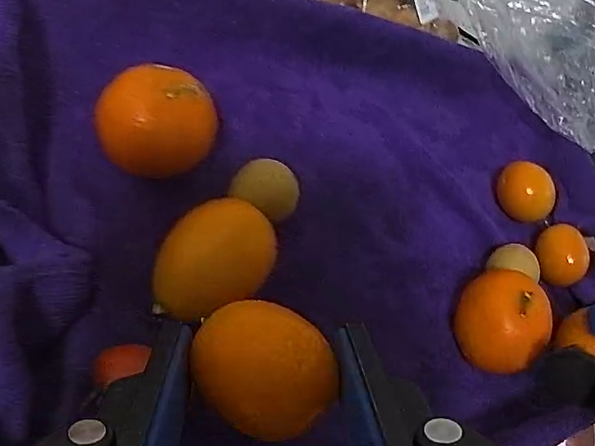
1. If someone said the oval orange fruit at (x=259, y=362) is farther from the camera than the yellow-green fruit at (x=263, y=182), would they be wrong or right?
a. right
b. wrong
b. wrong
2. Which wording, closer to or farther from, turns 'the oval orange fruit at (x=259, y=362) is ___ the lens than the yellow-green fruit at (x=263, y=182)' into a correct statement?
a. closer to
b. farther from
a. closer to
